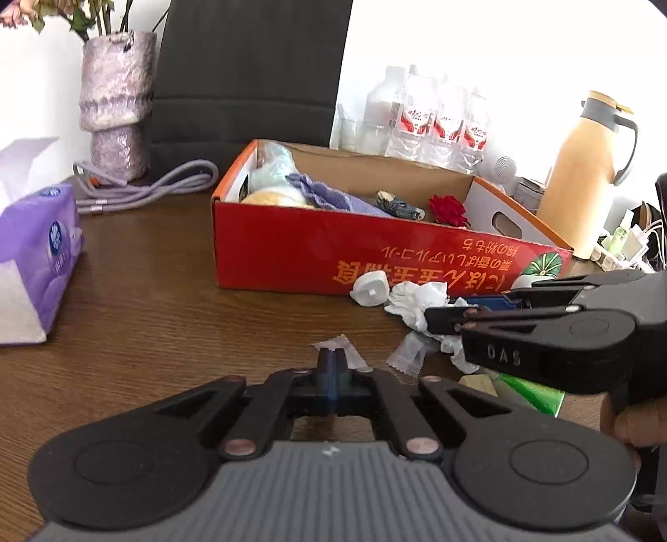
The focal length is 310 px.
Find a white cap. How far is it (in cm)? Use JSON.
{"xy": [371, 287], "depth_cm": 22.5}
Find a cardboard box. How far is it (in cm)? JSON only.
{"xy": [279, 249], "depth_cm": 20.8}
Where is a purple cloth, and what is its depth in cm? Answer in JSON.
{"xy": [318, 192], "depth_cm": 29.0}
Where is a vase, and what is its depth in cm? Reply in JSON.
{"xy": [116, 68], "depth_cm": 27.4}
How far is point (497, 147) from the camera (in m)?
0.492
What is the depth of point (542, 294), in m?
0.176
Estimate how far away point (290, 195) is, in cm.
28.0
